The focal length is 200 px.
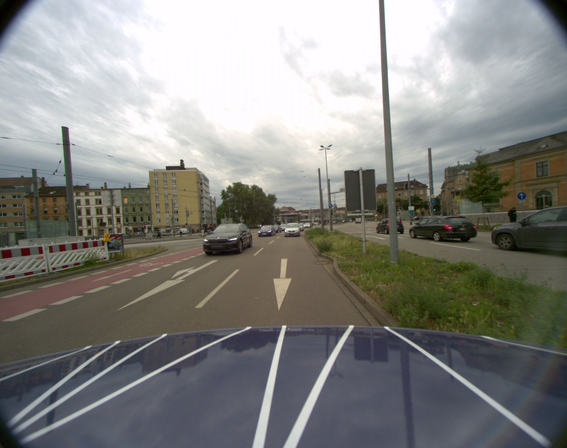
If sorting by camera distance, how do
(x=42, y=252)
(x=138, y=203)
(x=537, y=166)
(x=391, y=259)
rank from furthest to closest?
1. (x=138, y=203)
2. (x=537, y=166)
3. (x=42, y=252)
4. (x=391, y=259)

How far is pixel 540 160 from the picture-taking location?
33.2 m

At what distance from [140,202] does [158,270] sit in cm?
7743

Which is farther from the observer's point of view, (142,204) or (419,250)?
(142,204)

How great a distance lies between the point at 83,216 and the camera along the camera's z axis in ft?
219

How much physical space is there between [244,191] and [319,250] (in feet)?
235

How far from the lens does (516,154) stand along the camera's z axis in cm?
3688

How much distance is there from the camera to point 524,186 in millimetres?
34973

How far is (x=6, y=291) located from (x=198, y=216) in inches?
2795

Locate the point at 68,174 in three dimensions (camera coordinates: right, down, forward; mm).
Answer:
(-11484, -2766, 10573)

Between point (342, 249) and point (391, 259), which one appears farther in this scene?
point (342, 249)

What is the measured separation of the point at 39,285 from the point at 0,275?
6187mm

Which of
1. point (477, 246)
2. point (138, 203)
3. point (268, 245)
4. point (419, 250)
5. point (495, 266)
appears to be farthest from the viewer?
point (138, 203)

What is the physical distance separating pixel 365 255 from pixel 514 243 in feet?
17.6

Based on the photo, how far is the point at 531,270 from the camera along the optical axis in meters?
5.46

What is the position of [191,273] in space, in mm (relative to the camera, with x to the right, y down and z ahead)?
(-3243, 1643, 6962)

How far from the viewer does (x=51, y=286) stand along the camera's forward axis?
6.21 meters

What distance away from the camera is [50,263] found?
7.78m

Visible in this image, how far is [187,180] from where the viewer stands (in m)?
71.6

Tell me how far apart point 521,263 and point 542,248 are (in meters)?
0.92

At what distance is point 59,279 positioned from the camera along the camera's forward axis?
6.64 m

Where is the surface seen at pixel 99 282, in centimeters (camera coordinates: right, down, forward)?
(-586, 179, 631)

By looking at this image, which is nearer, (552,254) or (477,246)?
(552,254)
